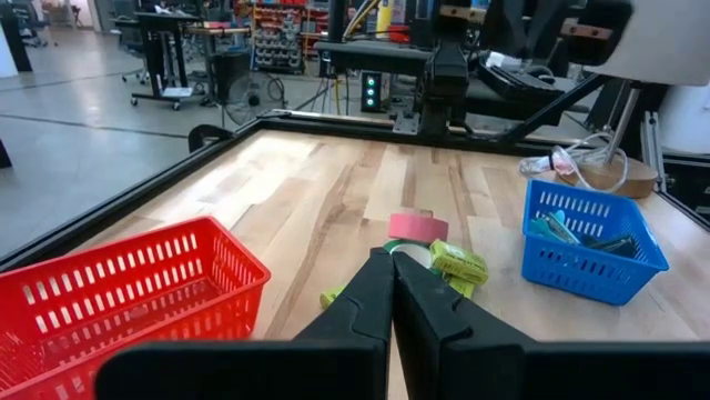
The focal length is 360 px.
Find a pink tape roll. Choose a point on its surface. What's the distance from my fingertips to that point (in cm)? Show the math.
Where the fingertips would meet: pixel (391, 266), depth ≈ 11.0 cm
Pink tape roll: pixel (417, 228), depth ≈ 32.4 cm
Ahead = object depth - fingertip depth = 32.4 - 11.0 = 21.4 cm
Right of the fingertips ≈ 4.4 cm
Down from the fingertips ≈ 0.3 cm
Distance = √(ahead² + right² + down²) = √(21.4² + 4.4² + 0.3²) = 21.8 cm
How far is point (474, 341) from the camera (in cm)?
5.6
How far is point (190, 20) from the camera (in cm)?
323.1
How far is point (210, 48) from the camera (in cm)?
329.2
